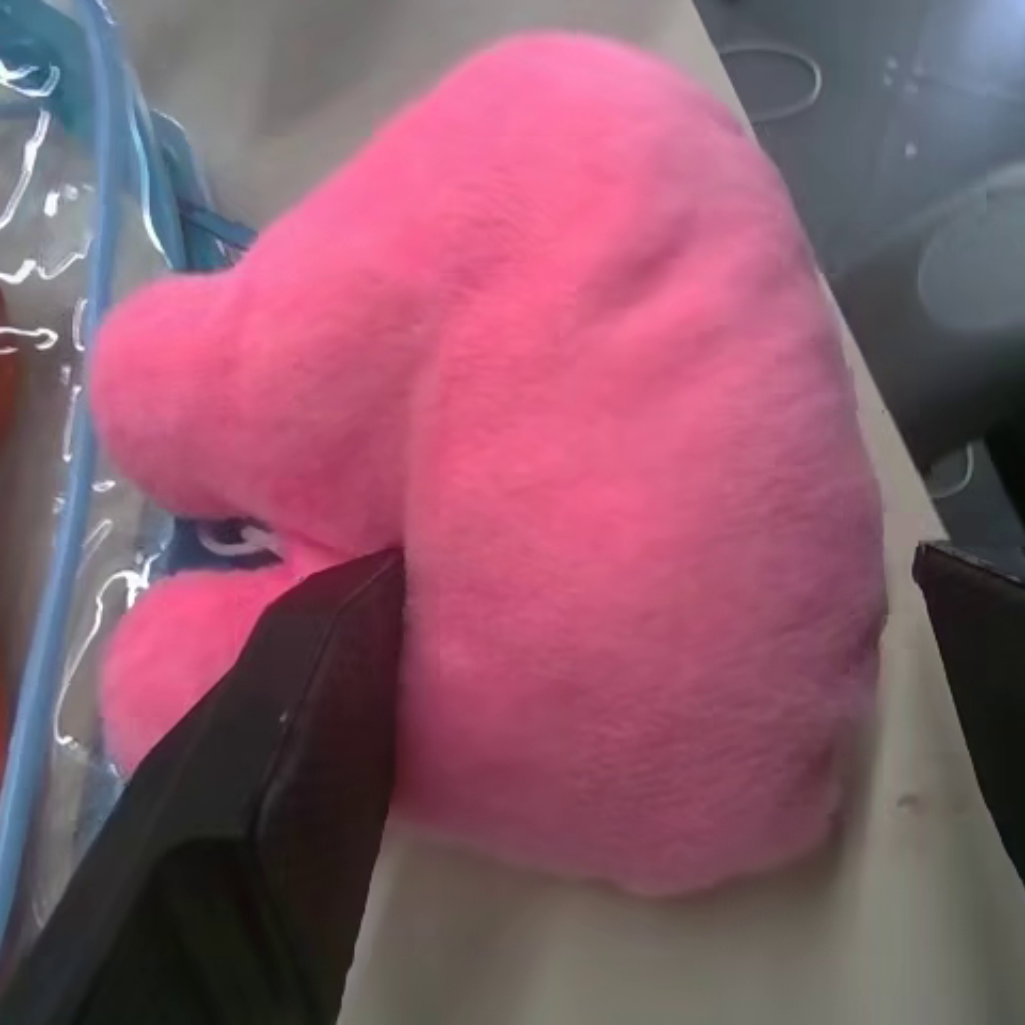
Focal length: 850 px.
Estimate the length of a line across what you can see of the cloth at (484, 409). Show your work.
True span ≈ 9.1 cm
Opposite edges: (473, 60), (500, 854)
Span in pixels = sqrt((500 - 473)^2 + (854 - 60)^2) = 794 px
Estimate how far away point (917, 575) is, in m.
0.096
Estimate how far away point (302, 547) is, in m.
0.099
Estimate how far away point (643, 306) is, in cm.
8.4
